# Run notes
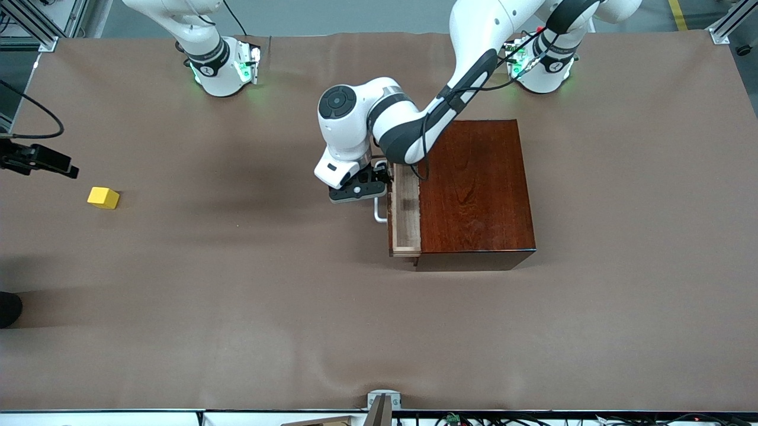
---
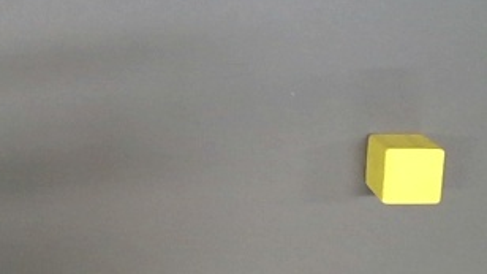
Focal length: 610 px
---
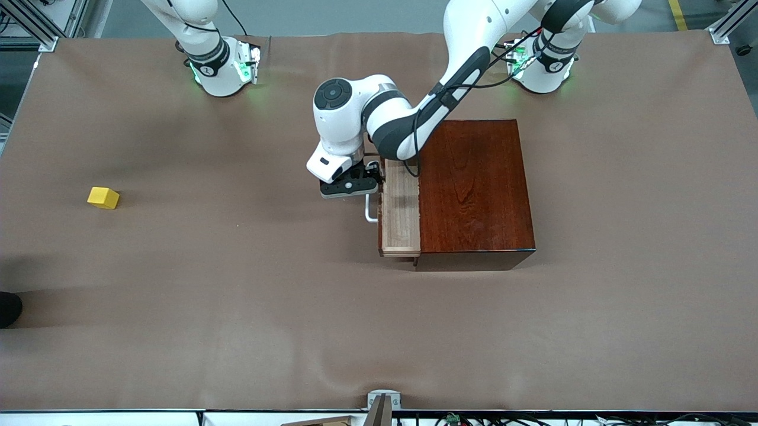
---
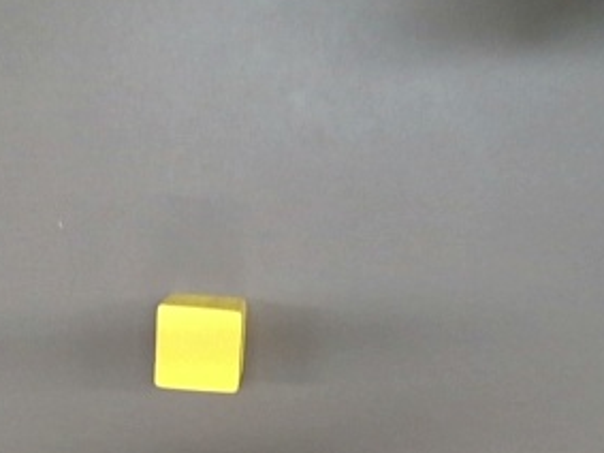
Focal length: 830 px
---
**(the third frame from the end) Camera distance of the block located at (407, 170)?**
51.2 centimeters

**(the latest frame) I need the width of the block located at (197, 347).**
5.3 centimeters

